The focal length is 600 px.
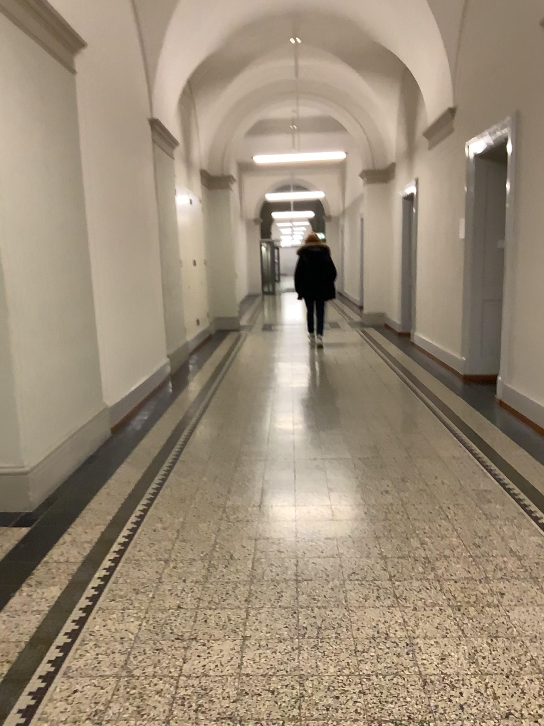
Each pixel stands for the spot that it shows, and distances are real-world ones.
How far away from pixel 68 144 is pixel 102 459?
2228mm

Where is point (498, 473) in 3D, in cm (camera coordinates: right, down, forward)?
(145, 75, 384)

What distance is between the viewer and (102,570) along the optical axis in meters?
2.74

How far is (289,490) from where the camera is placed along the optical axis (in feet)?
11.9

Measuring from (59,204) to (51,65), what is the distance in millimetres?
889

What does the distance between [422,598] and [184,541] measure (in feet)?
3.90

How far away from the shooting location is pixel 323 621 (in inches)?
90.8

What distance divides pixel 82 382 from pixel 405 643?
304cm

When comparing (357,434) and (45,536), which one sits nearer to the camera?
(45,536)

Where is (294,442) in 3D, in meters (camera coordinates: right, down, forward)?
(0.18, 0.65, 4.48)

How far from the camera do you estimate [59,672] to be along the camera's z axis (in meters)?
2.06

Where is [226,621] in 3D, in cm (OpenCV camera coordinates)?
(-17, 103, 233)

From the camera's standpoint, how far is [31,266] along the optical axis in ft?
11.6

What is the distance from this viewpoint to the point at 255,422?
4973mm

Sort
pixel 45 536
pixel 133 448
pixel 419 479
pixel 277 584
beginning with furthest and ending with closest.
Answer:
pixel 133 448 → pixel 419 479 → pixel 45 536 → pixel 277 584

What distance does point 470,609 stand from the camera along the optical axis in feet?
7.70

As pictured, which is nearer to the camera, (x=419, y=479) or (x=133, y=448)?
(x=419, y=479)

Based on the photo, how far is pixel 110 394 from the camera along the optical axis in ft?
16.4

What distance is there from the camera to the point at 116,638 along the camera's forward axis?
2.24 m

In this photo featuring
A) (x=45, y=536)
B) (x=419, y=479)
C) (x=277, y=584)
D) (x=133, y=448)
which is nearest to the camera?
(x=277, y=584)

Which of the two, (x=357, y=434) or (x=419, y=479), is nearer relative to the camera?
(x=419, y=479)

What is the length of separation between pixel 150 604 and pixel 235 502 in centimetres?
108

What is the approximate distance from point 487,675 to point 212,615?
1.02 m
